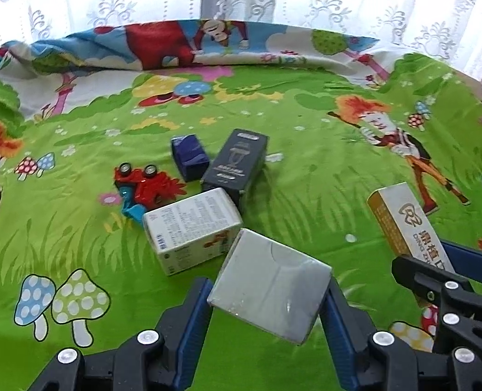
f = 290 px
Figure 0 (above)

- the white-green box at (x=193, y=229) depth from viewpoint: 20.8 cm
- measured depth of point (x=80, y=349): 17.3 cm
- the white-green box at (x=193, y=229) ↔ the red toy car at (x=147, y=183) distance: 7.3 cm
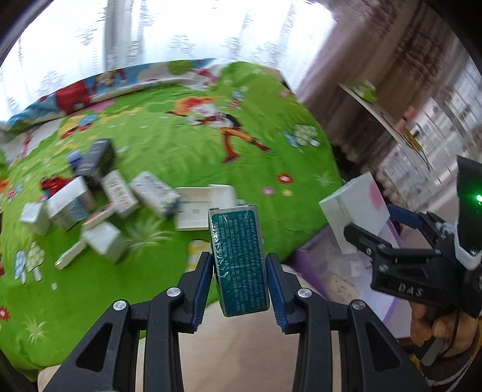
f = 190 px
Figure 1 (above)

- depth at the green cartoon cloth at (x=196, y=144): 32.5 cm
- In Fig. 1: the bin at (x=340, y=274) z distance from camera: 33.9 cm
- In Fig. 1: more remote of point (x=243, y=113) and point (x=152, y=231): point (x=243, y=113)
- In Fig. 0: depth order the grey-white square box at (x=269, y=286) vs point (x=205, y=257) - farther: point (x=205, y=257)
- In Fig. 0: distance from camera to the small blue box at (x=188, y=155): 28.2 cm
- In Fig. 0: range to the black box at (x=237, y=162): 25.8 cm
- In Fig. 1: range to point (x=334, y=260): 35.5 cm
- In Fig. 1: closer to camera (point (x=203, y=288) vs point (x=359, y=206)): point (x=203, y=288)
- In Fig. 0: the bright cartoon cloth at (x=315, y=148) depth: 34.4 cm
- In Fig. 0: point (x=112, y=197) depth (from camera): 27.1 cm
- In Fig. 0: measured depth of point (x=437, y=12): 55.9 cm
